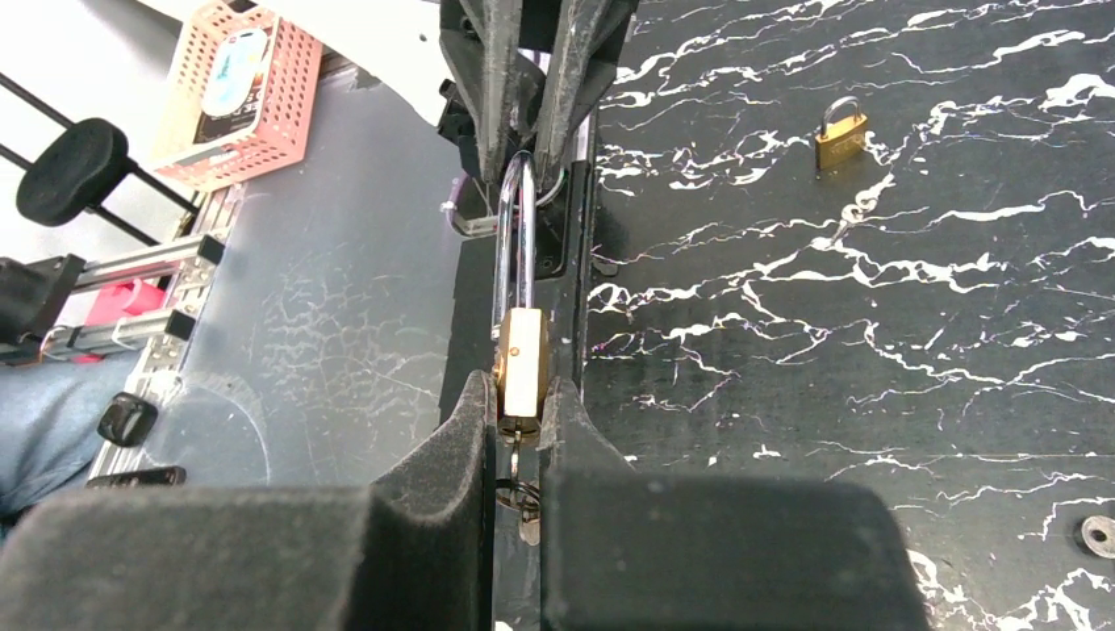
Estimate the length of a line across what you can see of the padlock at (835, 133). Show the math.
Actual size ≈ 3.5 cm
Edge pixels: (818, 133), (864, 133)
Size in pixels = 864 - 818 = 46 px
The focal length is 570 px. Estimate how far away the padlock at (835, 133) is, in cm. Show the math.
Distance = focal length × actual size / size in pixels = 570 × 3.5 / 46 = 43.4 cm
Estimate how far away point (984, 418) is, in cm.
32.9
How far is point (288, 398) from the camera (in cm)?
56.8
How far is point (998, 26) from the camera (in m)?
0.433
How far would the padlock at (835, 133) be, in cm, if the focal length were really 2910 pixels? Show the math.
Distance = focal length × actual size / size in pixels = 2910 × 3.5 / 46 = 221.4 cm
